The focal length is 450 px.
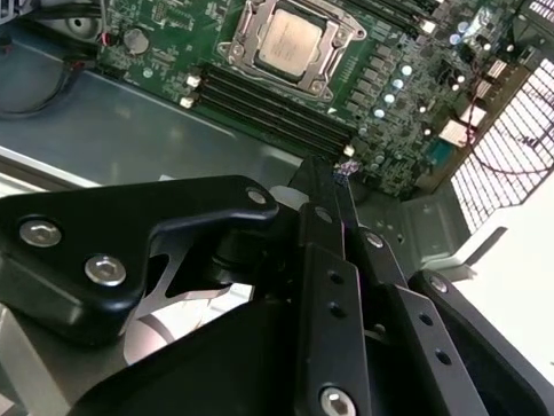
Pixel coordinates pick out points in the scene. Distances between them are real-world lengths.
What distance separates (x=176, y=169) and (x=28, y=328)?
10.77 inches

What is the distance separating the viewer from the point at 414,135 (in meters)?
0.396

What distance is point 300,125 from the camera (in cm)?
39.9

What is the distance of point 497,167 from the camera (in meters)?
0.314

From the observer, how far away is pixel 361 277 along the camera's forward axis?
0.364ft

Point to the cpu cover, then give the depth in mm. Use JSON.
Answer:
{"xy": [248, 25], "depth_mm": 352}

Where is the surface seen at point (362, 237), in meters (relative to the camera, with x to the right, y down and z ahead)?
(0.023, 0.008, 0.123)

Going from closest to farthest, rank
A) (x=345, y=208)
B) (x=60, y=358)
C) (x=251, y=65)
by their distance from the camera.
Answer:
(x=60, y=358)
(x=345, y=208)
(x=251, y=65)

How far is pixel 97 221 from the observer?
0.270 ft

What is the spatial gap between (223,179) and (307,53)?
0.891ft

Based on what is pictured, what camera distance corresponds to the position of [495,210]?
274 mm

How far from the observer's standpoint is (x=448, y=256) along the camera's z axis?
11.91 inches

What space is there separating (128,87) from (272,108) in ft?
0.415

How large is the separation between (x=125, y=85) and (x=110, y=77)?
0.014m

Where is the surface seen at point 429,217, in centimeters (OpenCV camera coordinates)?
(11.8, 0.7, 34.8)

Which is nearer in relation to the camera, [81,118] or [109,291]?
[109,291]

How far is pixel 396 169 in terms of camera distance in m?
0.417

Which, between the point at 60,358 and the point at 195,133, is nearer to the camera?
the point at 60,358
